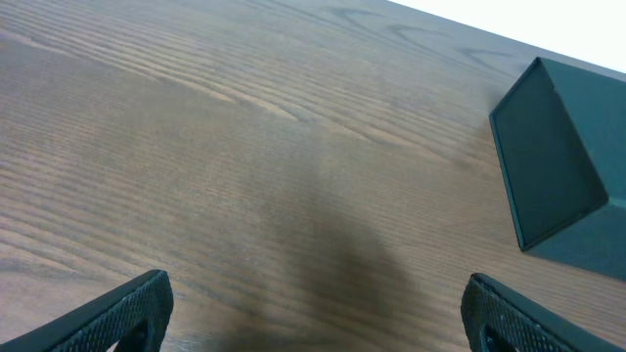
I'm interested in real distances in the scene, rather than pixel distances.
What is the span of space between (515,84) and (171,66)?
360mm

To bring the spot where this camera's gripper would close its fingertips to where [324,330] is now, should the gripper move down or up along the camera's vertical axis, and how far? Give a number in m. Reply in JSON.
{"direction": "down", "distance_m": 0.062}

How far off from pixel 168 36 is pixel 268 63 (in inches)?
4.40

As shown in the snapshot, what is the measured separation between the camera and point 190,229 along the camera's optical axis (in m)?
0.217

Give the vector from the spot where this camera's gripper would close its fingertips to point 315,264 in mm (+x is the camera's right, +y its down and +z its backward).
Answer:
(1, 27, -125)

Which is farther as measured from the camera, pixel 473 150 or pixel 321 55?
pixel 321 55

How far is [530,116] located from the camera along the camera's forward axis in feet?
0.989

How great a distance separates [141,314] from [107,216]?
0.160m

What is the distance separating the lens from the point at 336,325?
0.199 m

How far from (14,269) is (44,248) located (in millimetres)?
16

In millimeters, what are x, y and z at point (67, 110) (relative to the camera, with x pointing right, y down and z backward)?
(-201, -53, -256)

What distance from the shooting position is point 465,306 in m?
0.095

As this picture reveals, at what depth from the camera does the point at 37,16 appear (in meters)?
0.319

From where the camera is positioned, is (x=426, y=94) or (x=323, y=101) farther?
(x=426, y=94)

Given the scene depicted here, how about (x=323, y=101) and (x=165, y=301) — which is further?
(x=323, y=101)

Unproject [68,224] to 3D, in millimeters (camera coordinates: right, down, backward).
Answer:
(-158, 31, -201)

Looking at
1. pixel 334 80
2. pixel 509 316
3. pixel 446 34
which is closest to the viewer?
pixel 509 316

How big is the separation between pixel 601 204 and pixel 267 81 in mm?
293

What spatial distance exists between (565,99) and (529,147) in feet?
0.157

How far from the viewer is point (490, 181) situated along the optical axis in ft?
1.017

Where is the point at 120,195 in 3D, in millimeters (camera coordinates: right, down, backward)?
(-136, 13, -221)

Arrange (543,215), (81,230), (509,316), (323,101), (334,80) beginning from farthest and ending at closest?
(334,80) → (323,101) → (543,215) → (81,230) → (509,316)

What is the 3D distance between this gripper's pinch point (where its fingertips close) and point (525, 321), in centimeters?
5.4

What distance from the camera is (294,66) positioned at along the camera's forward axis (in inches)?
14.11

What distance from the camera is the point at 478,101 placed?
1.296ft

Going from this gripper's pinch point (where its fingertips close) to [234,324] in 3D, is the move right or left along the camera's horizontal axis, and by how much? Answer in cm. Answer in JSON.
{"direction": "left", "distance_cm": 4.7}

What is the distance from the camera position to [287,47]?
0.378 meters
